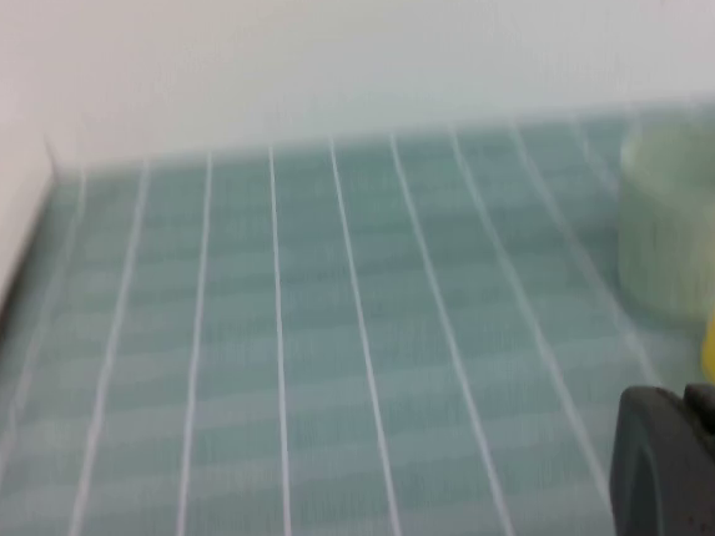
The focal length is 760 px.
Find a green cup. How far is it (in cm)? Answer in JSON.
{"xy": [698, 182], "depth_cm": 44.9}
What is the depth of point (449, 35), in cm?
61.5
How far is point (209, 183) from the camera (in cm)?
60.7
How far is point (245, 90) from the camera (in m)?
0.618
